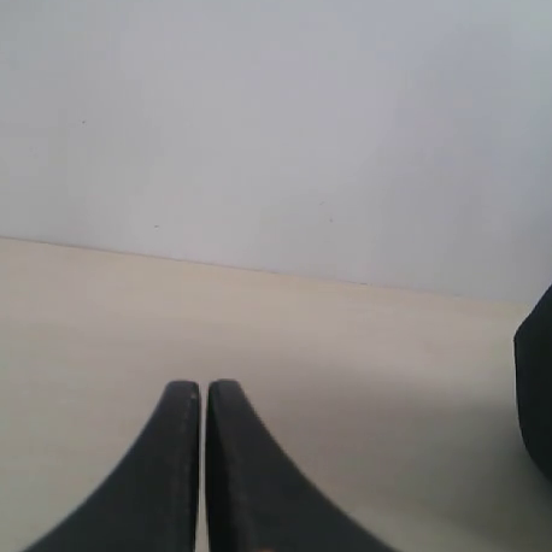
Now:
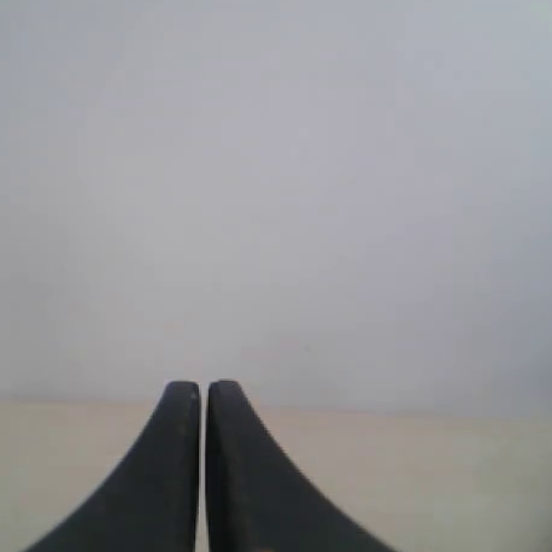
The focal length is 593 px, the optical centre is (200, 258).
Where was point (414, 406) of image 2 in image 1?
[431, 295]
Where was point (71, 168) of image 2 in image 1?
[102, 12]
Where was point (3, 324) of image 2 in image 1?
[26, 177]
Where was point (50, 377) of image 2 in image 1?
[71, 234]
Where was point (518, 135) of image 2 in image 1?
out of view
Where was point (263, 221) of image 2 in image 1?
[303, 89]
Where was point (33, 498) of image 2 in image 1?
[52, 344]
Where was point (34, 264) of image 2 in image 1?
[59, 117]
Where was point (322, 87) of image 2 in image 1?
out of view
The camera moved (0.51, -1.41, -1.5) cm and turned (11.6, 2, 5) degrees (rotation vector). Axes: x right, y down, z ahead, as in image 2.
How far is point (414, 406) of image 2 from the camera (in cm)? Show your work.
In image 1: (431, 295)
Lens distortion: small
With the camera's turn undone = (431, 295) rotated by (-11.6, -2, -5) degrees = (422, 397)
Shift in y = 397 - 406 = -9 px, too small to triangulate
Estimated depth: about 73.1 cm
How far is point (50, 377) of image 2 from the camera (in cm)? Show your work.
In image 1: (71, 234)
Lens distortion: small
With the camera's turn undone = (71, 234) rotated by (-11.6, -2, -5) degrees = (51, 368)
Shift in y = 368 - 377 = -9 px, too small to triangulate
Estimated depth: about 74.6 cm
